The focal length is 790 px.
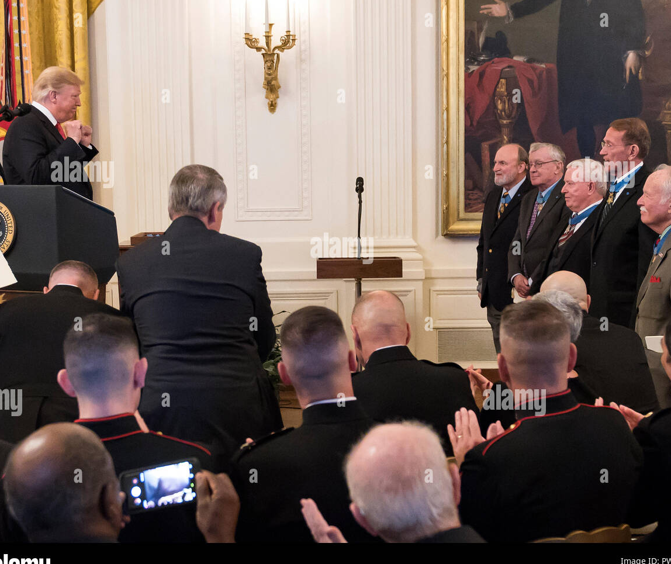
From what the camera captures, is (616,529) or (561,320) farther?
(561,320)

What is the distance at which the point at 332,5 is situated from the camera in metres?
6.36

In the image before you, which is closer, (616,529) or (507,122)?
(616,529)

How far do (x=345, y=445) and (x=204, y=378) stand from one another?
0.76 meters

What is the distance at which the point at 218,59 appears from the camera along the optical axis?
6.39m

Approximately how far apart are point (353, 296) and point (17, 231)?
3.80m

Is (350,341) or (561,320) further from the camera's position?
(350,341)

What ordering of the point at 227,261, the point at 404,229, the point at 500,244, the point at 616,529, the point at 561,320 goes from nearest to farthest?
the point at 616,529 → the point at 561,320 → the point at 227,261 → the point at 500,244 → the point at 404,229

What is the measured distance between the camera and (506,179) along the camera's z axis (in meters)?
5.59

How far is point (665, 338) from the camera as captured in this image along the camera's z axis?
2.57 metres

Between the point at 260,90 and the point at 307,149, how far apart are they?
1.97 feet

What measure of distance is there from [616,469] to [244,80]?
5042 millimetres

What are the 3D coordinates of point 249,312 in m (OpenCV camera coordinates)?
(-0.30, 0.11, 2.77)

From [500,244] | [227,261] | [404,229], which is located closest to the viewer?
[227,261]

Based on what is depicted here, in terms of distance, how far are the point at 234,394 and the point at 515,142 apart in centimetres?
454

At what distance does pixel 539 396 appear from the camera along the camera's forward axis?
2.22 meters

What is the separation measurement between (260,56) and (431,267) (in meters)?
2.22

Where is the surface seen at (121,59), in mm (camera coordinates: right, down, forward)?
(-1724, -1793, 6352)

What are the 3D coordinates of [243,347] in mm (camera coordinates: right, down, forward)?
(-317, 226, 2725)

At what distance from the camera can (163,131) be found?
6397 millimetres

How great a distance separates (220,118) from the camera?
21.1ft

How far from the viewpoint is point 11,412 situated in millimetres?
2647

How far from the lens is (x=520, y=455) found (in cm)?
203
